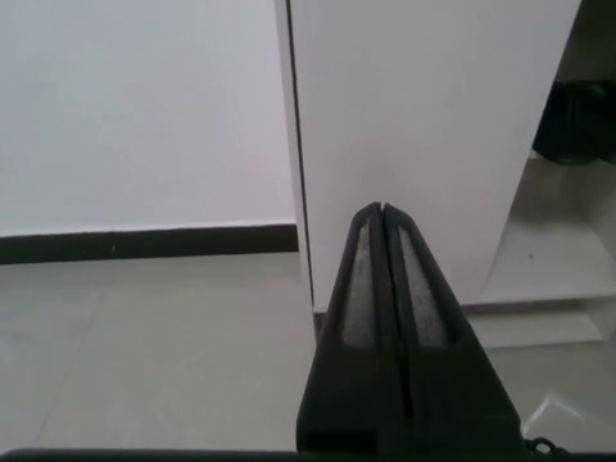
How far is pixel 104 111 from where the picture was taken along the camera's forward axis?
662 millimetres

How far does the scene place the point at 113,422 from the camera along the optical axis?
62.2 cm

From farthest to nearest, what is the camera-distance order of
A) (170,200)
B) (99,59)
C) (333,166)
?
(170,200), (99,59), (333,166)

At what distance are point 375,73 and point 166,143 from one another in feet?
1.456

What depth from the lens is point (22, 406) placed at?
25.80 inches

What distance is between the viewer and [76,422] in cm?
62.7

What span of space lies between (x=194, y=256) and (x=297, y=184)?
482mm

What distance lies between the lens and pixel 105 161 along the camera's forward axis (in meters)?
0.717

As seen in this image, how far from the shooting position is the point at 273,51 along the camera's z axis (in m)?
0.598

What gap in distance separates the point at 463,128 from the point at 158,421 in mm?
564

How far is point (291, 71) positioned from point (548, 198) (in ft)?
1.888

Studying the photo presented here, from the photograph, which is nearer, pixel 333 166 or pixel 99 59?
pixel 333 166

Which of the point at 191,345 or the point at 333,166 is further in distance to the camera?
the point at 191,345

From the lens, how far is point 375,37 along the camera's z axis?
332 mm

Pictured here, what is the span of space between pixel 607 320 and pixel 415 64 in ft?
1.799

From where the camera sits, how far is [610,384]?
0.603m

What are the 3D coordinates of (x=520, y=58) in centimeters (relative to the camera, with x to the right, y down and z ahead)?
(18.2, -14.8, 34.6)

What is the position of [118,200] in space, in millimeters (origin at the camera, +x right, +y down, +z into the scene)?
(-327, -52, 767)

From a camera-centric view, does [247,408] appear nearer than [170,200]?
Yes

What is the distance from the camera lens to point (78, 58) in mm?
613

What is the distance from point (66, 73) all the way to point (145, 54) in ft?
0.391

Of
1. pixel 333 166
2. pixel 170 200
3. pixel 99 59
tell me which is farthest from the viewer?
pixel 170 200

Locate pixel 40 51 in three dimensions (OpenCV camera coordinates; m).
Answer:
(-0.361, -0.243, 0.609)
